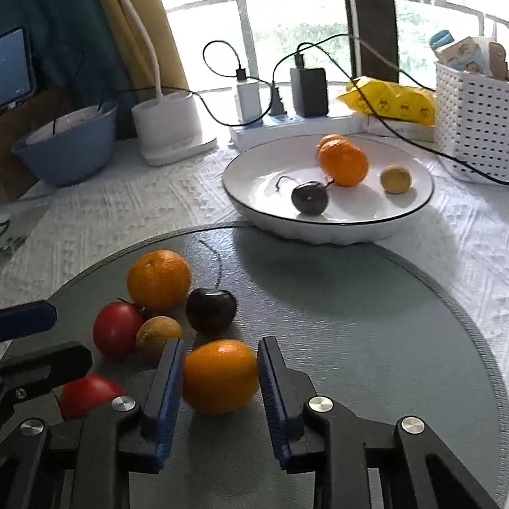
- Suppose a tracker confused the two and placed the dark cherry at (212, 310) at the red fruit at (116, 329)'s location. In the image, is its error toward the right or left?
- left
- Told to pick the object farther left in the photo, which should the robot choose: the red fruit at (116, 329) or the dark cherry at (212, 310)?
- the red fruit
